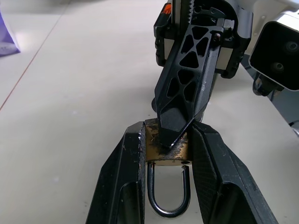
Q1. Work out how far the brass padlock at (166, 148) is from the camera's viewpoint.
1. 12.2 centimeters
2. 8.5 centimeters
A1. 2

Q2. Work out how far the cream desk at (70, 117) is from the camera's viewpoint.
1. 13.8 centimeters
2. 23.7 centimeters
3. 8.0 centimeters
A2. 2

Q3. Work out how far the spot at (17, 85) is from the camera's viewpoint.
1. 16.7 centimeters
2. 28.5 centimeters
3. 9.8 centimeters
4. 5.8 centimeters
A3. 2

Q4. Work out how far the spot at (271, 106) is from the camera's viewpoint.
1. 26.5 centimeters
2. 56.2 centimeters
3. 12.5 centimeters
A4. 1

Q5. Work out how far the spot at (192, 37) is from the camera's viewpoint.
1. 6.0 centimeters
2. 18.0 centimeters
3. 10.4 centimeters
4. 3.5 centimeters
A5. 3

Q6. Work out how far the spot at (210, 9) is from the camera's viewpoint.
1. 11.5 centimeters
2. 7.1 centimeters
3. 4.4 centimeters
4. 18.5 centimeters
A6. 1

